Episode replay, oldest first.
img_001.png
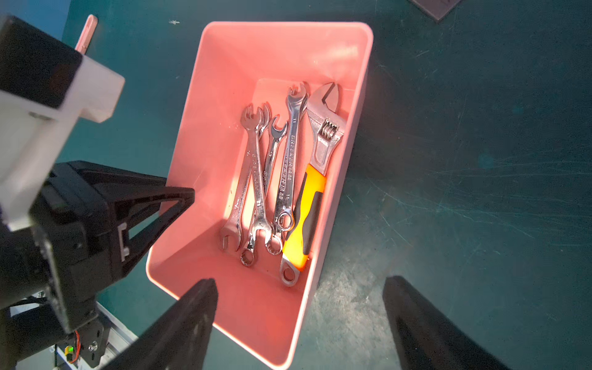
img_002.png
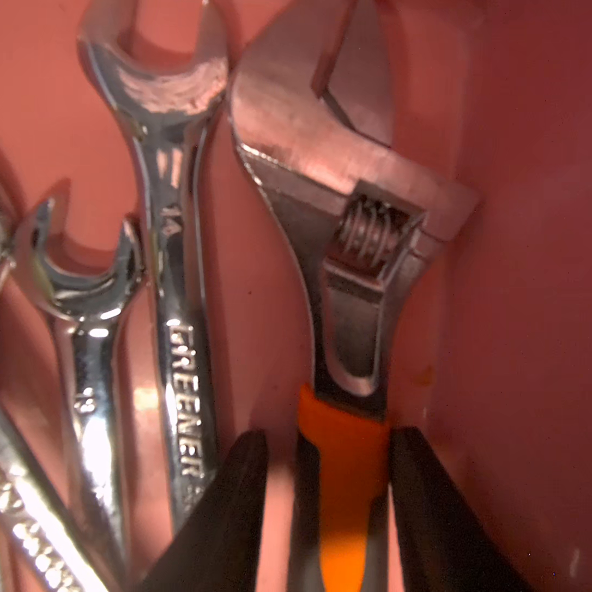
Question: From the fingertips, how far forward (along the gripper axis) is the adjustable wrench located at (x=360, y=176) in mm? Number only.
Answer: 18

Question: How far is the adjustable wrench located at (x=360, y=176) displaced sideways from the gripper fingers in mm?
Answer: right by 9

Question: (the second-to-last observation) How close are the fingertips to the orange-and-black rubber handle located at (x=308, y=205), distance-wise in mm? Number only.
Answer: 123

